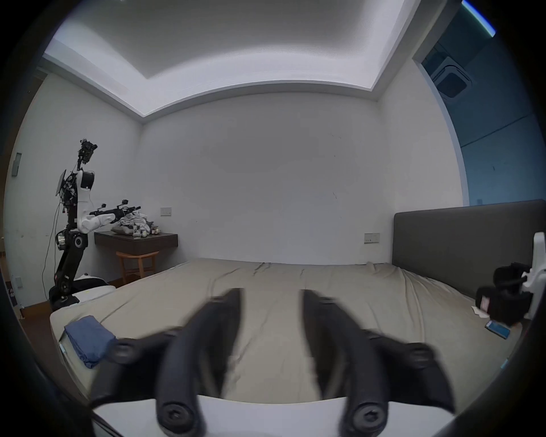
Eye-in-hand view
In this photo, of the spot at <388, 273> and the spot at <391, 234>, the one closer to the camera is the spot at <388, 273>.
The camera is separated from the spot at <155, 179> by 1.62 m.
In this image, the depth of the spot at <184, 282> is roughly 0.89 m.
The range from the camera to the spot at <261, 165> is 1.48 m.
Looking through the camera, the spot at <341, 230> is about 1.41 m away.
